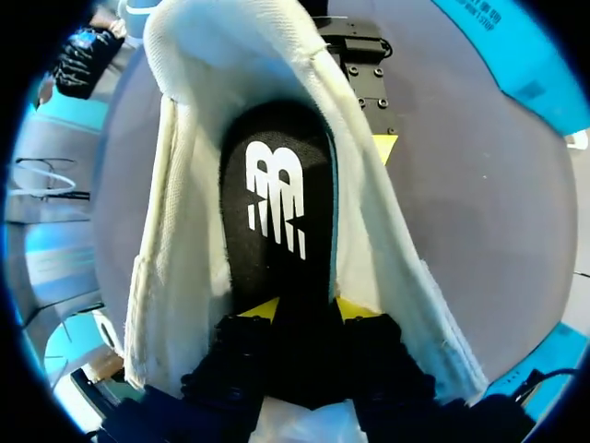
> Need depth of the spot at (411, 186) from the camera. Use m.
0.121m
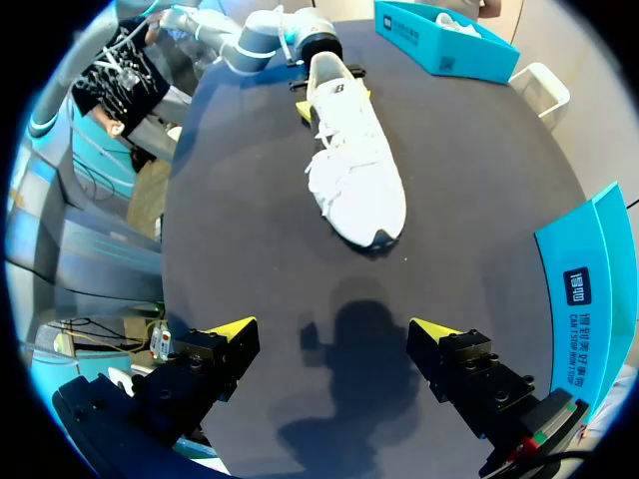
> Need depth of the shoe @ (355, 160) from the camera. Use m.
0.210m
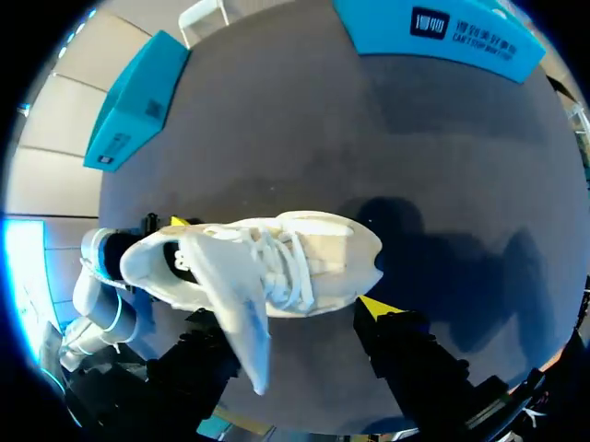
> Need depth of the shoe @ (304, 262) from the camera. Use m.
0.137m
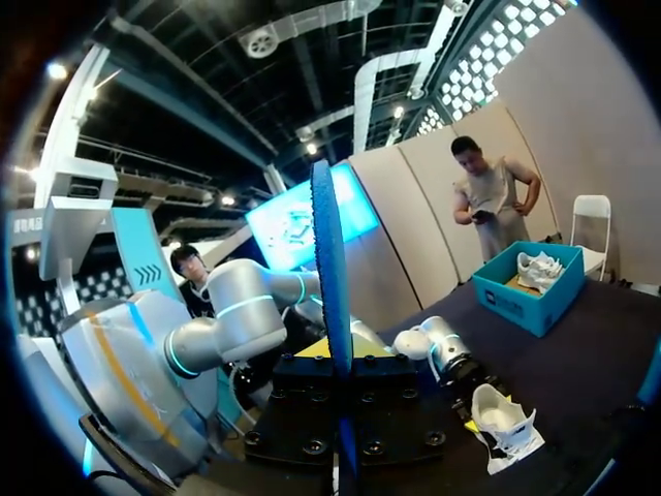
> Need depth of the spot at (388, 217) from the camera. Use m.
2.018m
